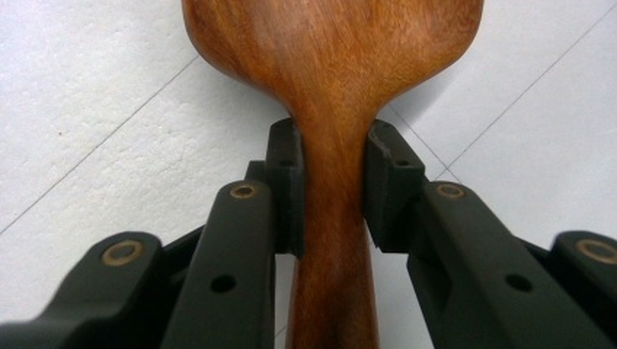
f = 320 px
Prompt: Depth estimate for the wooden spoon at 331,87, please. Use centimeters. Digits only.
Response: 8.6

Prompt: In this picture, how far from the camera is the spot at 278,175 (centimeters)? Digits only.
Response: 7.9

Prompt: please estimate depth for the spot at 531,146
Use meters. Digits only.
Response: 0.120

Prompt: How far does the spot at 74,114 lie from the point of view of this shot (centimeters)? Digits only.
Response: 11.2

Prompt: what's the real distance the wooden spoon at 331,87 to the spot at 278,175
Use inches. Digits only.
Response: 1.1

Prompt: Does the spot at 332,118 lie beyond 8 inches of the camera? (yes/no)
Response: No.

